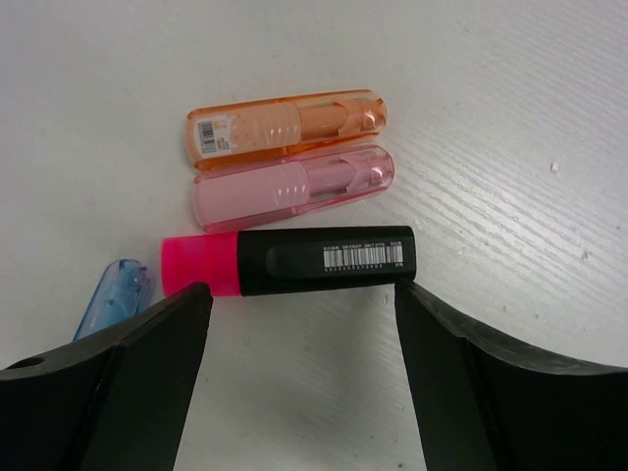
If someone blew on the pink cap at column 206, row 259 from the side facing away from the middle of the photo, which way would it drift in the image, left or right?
right

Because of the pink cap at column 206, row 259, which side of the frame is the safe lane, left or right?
right

